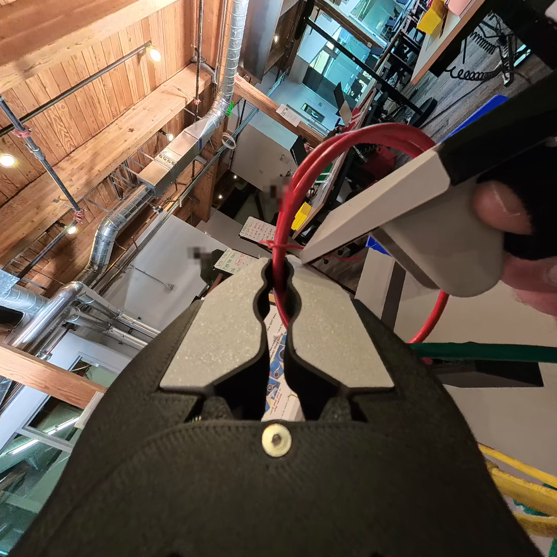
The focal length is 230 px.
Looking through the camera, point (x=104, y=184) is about 348.4 cm away.
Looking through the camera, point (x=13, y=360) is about 197.7 cm away.
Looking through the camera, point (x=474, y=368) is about 10.9 cm away.
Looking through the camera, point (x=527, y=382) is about 11.6 cm away.
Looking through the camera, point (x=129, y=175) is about 382.5 cm away.
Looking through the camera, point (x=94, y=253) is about 300.7 cm away.
